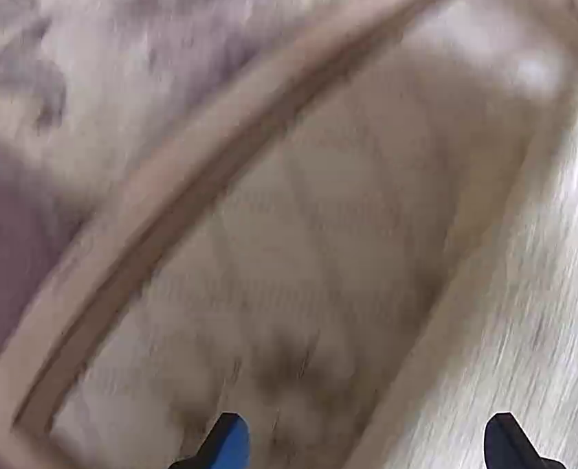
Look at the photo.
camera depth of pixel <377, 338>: 23.5 cm.
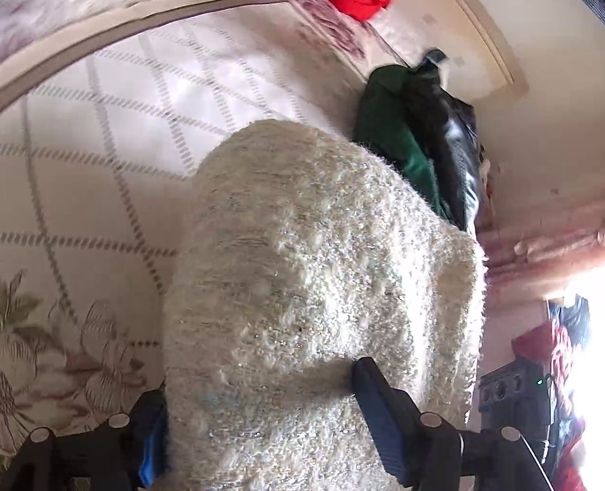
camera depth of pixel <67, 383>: 10.2 cm.
